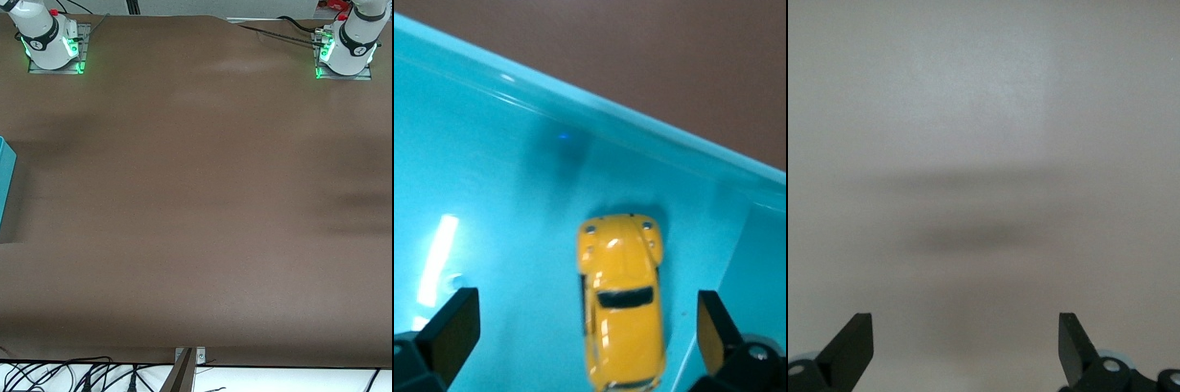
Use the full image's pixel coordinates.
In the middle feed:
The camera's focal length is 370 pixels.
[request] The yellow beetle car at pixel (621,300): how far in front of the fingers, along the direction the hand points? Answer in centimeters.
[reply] 3.6
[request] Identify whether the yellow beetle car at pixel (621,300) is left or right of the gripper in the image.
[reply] right
